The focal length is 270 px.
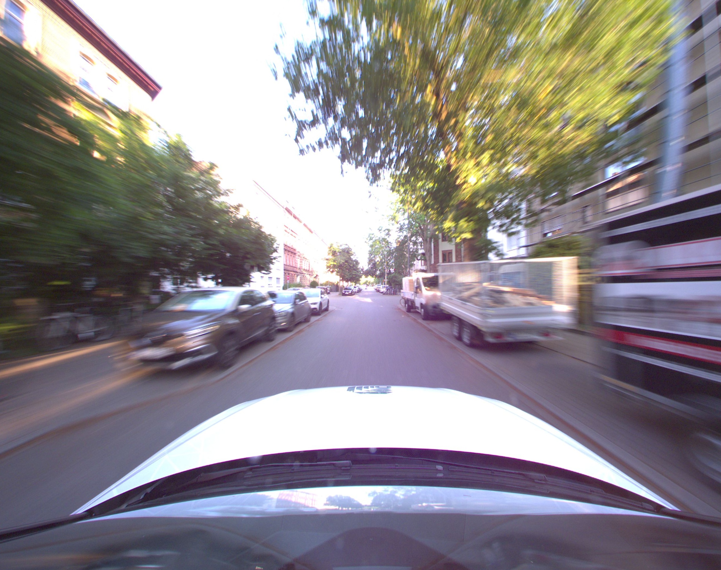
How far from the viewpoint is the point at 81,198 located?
14.8ft

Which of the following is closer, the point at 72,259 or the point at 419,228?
the point at 72,259

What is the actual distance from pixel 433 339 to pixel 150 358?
21.2 feet

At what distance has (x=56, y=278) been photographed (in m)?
7.61

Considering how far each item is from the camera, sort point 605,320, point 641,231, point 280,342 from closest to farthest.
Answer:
point 641,231
point 605,320
point 280,342

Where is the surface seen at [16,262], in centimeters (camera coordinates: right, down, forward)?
(-959, -56, 741)

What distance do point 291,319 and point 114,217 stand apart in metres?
5.60

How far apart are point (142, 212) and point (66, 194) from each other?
4339 mm

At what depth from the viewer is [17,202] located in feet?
18.7

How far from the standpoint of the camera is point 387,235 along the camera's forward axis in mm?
42097

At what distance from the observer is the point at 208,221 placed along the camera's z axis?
1069cm

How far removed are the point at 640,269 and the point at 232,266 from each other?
17.2 meters

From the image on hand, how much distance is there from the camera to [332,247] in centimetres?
4627

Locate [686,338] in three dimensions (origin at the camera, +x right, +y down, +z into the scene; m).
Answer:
(2.72, 0.46, 2.29)

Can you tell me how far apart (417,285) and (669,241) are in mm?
10226

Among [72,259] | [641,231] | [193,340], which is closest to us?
[641,231]

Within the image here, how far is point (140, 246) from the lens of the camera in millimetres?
8143

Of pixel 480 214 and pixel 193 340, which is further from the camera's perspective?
pixel 480 214

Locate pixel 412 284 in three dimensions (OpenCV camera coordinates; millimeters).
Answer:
(2518, 65, 14434)

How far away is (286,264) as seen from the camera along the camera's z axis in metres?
48.2

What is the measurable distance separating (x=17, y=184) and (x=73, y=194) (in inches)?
27.9

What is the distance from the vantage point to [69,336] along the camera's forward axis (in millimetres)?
6700

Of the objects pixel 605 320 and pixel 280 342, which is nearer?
pixel 605 320
